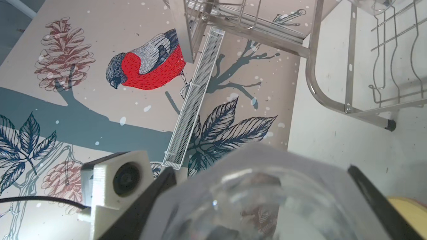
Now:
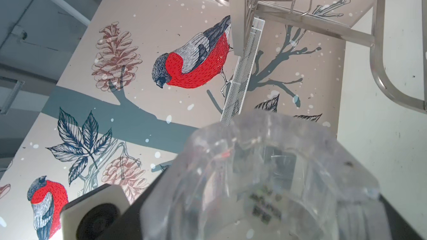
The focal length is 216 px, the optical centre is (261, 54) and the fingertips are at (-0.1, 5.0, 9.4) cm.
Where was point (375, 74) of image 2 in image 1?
[308, 82]
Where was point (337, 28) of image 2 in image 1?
[280, 41]
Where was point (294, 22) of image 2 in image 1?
[244, 34]
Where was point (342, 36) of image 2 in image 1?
[284, 48]
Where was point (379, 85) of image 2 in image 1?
[312, 91]
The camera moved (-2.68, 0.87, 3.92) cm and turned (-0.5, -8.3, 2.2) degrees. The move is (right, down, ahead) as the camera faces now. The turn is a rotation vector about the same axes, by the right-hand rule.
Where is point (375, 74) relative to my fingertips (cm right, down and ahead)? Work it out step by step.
Same point in image 1: (308, 82)
Lens distortion: small
Without the rotation = (308, 82) rotated by (0.5, 8.3, -2.2) degrees = (343, 79)
Shift in x = 343 − 375 = -32 px
Pixels from centre = 343 − 261 = 82 px
Depth = (focal length × move right − pixels from centre × move ahead) ÷ shift = (216 × (-2.68) − 82 × 3.92) ÷ (-32) = (-578.88 − 321.44) ÷ (-32) = -900.32 ÷ (-32) = 28.1 cm
Right of the camera = (x − centre x) × depth ÷ focal length = (375 − 261) × 28.1 ÷ 216 = 14.8 cm
Down from the camera = (y − centre y) × depth ÷ focal length = (74 − 54) × 28.1 ÷ 216 = 2.6 cm
From the fingertips = (right, down, depth) − fingertips = (14.8, 2.6, 28.1) − (-0.1, 5.0, 9.4) = (14.9, -2.4, 18.7) cm
Between the fingers? no
